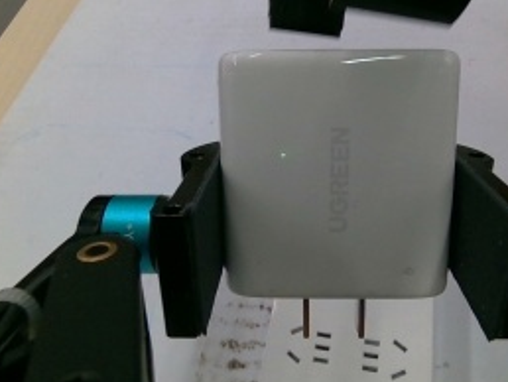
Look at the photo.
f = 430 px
Q: Could you tell me the width of the white wall charger (millimetres)? No need to be exact. Tell me briefly.
A: 47 mm wide.
Q: Quick one: depth of the white wall charger (millimetres)? No need to be exact. Tell me briefly.
A: About 84 mm from the camera.
